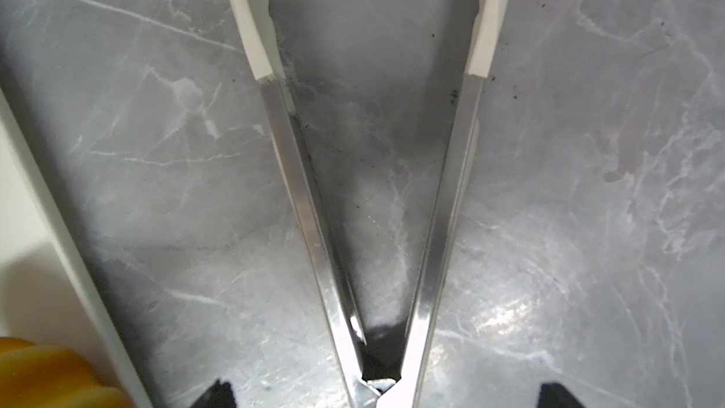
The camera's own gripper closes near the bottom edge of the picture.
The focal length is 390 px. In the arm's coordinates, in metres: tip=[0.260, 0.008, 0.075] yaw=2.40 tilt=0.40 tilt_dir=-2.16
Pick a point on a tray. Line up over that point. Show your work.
Tray: at (21, 290)
Going straight down, the gripper lands at: (389, 299)
Error right in the picture ≈ -0.152 m
Error up in the picture ≈ 0.005 m
Picture right, in the arm's axes = (cos(yaw), sin(yaw)) = (cos(2.40), sin(2.40)) = (-0.737, 0.675)
Picture up, in the arm's axes = (-sin(yaw), cos(yaw)) = (-0.675, -0.737)
Move = error right × picture right + error up × picture up = -0.152 × (-0.737, 0.675) + 0.005 × (-0.675, -0.737) = (0.109, -0.106) m
Goal = tip + move = (0.260, 0.008) + (0.109, -0.106) = (0.369, -0.098) m
Distance to move = √(0.109² + (-0.106)²) = 0.152 m
Lined up to begin with (within 0.02 m)? 0.152 ≥ 0.02, so no
